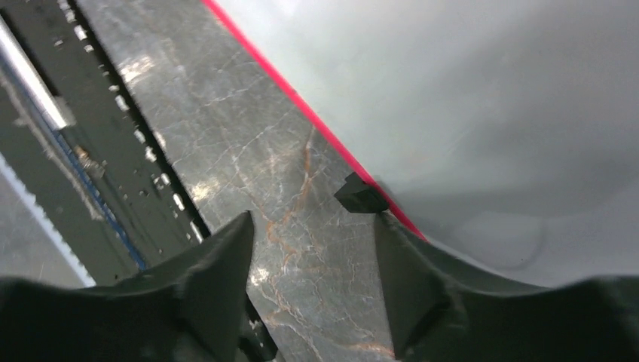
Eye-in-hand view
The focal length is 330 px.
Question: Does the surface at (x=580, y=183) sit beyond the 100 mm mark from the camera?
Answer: Yes.

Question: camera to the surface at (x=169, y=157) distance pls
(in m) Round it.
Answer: Estimated at 0.20 m.

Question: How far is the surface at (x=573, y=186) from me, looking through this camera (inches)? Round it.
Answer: Somewhere near 6 in.

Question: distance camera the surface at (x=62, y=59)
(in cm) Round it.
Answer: Around 19 cm.

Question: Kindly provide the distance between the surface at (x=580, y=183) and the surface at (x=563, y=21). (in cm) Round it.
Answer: Around 7 cm, point to point.

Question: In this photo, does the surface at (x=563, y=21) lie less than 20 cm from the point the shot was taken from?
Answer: Yes.

